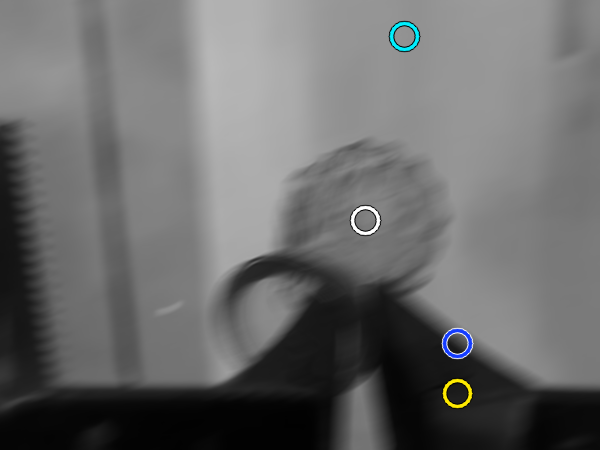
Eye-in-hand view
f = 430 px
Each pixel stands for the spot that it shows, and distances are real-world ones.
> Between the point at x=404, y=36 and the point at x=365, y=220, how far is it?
11.7cm
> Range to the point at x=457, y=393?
5.6cm
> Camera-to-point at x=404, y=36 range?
20.5cm
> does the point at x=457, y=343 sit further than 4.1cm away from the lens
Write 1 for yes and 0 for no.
1
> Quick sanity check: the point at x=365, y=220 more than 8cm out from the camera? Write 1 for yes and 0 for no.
1
